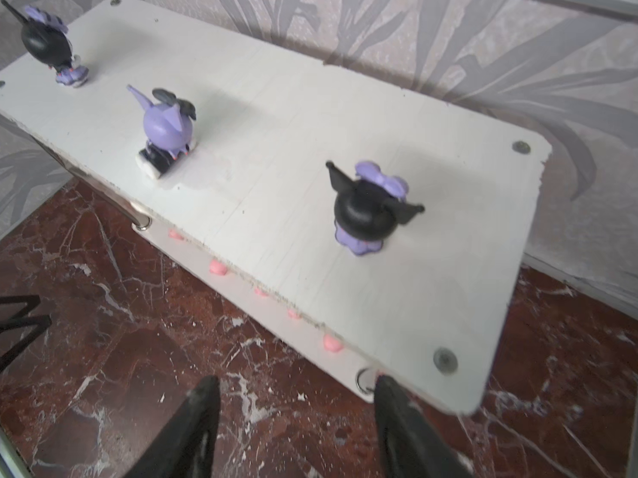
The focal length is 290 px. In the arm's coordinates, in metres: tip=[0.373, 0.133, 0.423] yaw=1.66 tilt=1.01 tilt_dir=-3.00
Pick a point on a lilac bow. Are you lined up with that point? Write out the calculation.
Lilac bow: pixel (368, 169)
Where the gripper would land, going straight down: (311, 403)
Offset right in the image ≈ 0.041 m
Offset up in the image ≈ 0.098 m
Image right, in the arm's axes = (cos(yaw), sin(yaw)) = (cos(1.66), sin(1.66)) = (-0.089, 0.996)
Image up, in the arm's axes = (-sin(yaw), cos(yaw)) = (-0.996, -0.089)
Move = offset right · image right + offset up · image up = 0.041 · (-0.089, 0.996) + 0.098 · (-0.996, -0.089) = (-0.101, 0.032) m
New position = tip + move = (0.373, 0.133) + (-0.101, 0.032) = (0.272, 0.165) m
Distance to move = √((-0.101)² + 0.032²) = 0.106 m
Lined up (within 0.02 m)? 0.106 ≥ 0.02, so no
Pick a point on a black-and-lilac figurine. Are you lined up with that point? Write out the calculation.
Black-and-lilac figurine: pixel (373, 207)
Where the gripper would land, going straight down: (311, 403)
Offset right in the image ≈ 0.042 m
Offset up in the image ≈ 0.079 m
Image right, in the arm's axes = (cos(yaw), sin(yaw)) = (cos(1.66), sin(1.66)) = (-0.089, 0.996)
Image up, in the arm's axes = (-sin(yaw), cos(yaw)) = (-0.996, -0.089)
Move = offset right · image right + offset up · image up = 0.042 · (-0.089, 0.996) + 0.079 · (-0.996, -0.089) = (-0.082, 0.035) m
New position = tip + move = (0.373, 0.133) + (-0.082, 0.035) = (0.291, 0.168) m
Distance to move = √((-0.082)² + 0.035²) = 0.089 m
Lined up (within 0.02 m)? 0.089 ≥ 0.02, so no
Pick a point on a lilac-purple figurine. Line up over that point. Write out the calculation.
Lilac-purple figurine: pixel (170, 116)
Where the gripper would land, going straight down: (311, 403)
Offset right in the image ≈ -0.086 m
Offset up in the image ≈ 0.159 m
Image right, in the arm's axes = (cos(yaw), sin(yaw)) = (cos(1.66), sin(1.66)) = (-0.089, 0.996)
Image up, in the arm's axes = (-sin(yaw), cos(yaw)) = (-0.996, -0.089)
Move = offset right · image right + offset up · image up = -0.086 · (-0.089, 0.996) + 0.159 · (-0.996, -0.089) = (-0.151, -0.100) m
New position = tip + move = (0.373, 0.133) + (-0.151, -0.100) = (0.222, 0.033) m
Distance to move = √((-0.151)² + (-0.100)²) = 0.181 m
Lined up before moving (within 0.02 m)? 0.181 ≥ 0.02, so no
